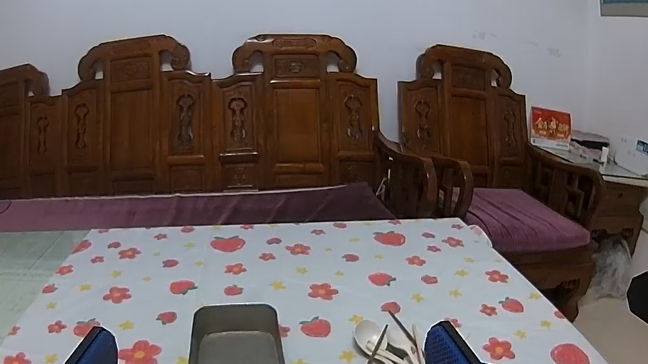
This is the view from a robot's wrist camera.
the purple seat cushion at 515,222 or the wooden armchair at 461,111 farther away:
the wooden armchair
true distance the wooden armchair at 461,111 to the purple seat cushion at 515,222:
0.641 metres
